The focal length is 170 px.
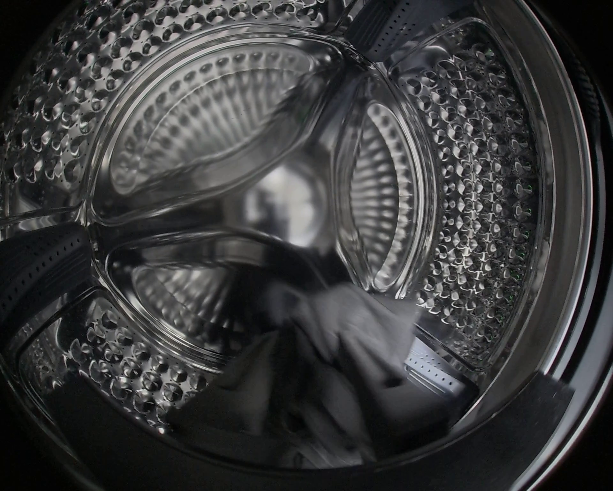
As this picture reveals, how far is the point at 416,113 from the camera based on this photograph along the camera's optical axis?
0.19 m

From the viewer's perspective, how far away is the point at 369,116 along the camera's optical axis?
0.19 meters

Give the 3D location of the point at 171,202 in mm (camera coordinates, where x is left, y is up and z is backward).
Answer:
(135, 42, -134)

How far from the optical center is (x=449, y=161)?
0.636 ft

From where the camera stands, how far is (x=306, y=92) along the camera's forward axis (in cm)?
14.5

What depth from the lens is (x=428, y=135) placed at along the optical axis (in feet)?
0.66

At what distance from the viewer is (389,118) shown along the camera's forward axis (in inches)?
7.98

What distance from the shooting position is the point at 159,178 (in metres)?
0.13

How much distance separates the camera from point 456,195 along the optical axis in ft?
0.67

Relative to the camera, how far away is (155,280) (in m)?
0.15
